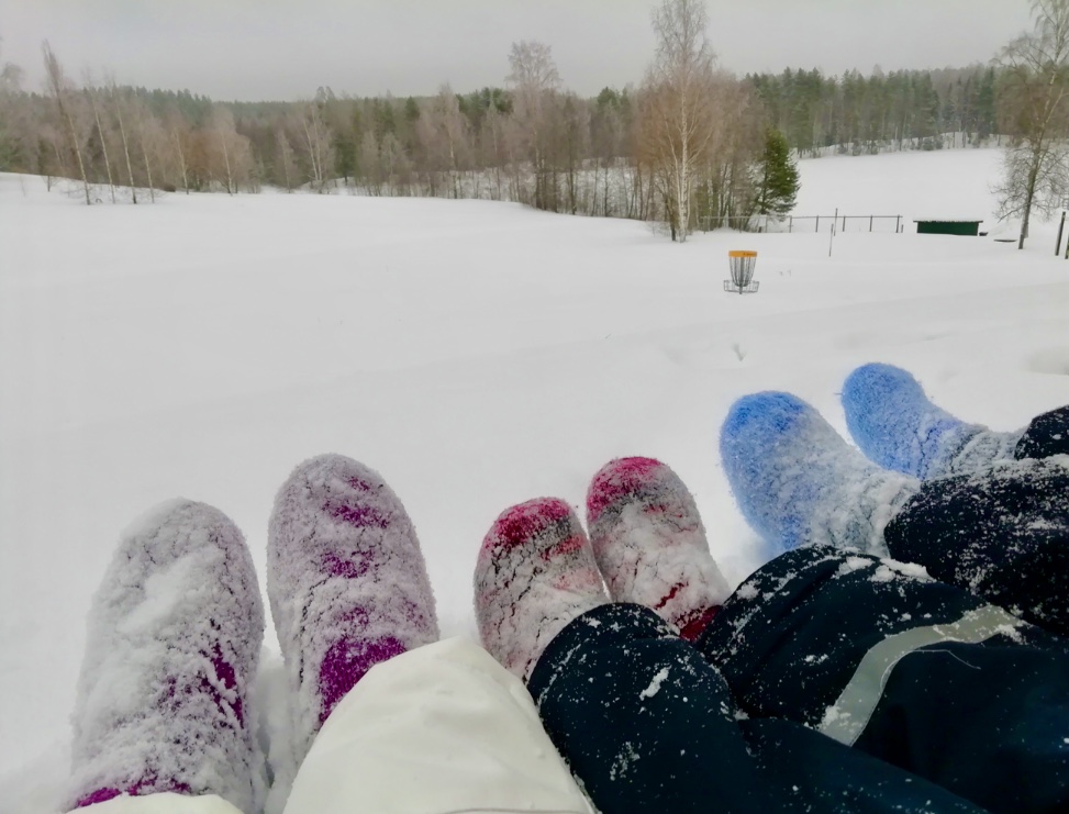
- the blue wool sock located at [805, 478]_width: 0.10m
- the purple wool sock located at [342, 584] aperture needed: 0.12m
- depth of the purple wool sock located at [342, 584]: 0.53m
- camera-to-blue wool sock located at [805, 478] distance: 0.59m
